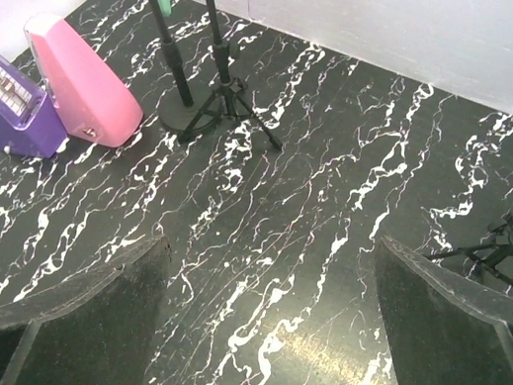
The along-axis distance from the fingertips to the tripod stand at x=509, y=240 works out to 15.7 cm.
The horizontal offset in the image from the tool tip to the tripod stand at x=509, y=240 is 26.2 cm to the right.
